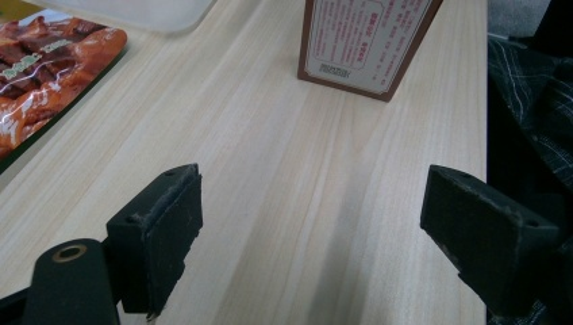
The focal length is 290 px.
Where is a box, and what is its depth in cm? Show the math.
Pixel: (362, 34)
Opposite edges: (303, 38), (416, 51)
Apparent span = sqrt((416 - 303)^2 + (51 - 38)^2) = 114 px
Real span ≈ 5.9 cm
Depth = focal length * real span / apparent span = 290 * 5.9 / 114 = 15.0 cm
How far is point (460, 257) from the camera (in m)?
0.071
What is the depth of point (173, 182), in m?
0.076
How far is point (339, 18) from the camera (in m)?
0.146
